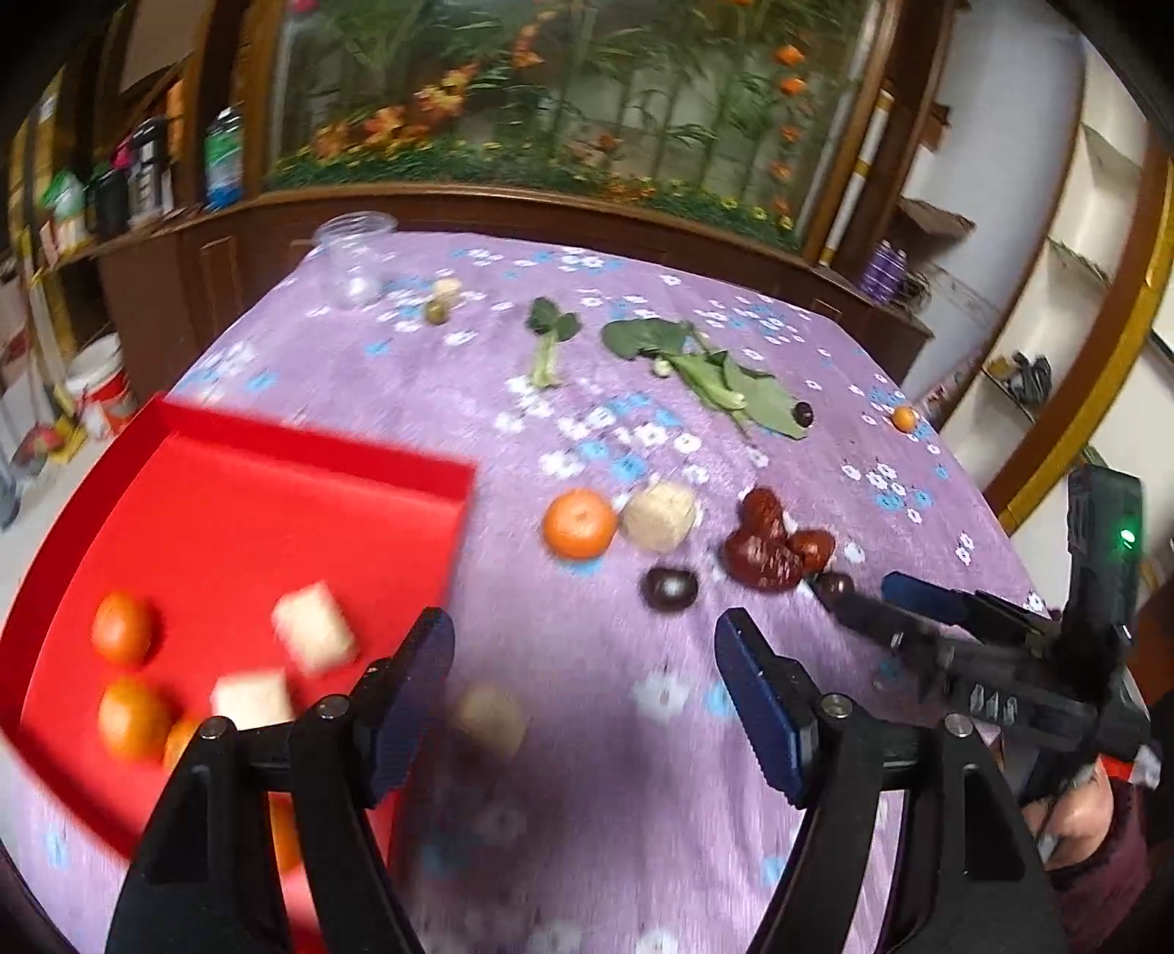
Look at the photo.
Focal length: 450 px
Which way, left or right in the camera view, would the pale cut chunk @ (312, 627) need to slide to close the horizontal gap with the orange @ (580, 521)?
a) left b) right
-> b
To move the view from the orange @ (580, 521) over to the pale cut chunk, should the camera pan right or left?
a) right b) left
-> b
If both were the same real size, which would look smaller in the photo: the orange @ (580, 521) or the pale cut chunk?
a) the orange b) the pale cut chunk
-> a
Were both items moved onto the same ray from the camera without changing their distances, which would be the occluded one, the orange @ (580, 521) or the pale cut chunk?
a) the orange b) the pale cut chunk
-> a
